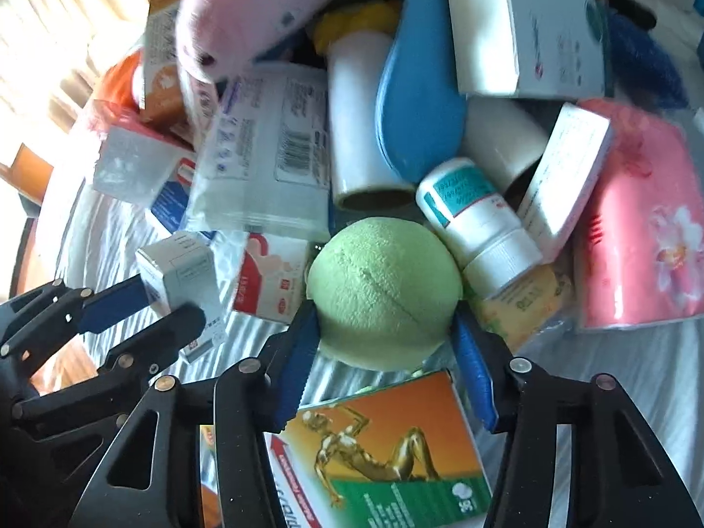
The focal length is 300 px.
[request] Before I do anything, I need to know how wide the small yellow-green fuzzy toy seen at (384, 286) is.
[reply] About 58 mm.
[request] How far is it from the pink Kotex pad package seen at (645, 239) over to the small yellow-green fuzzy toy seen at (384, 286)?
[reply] About 114 mm.
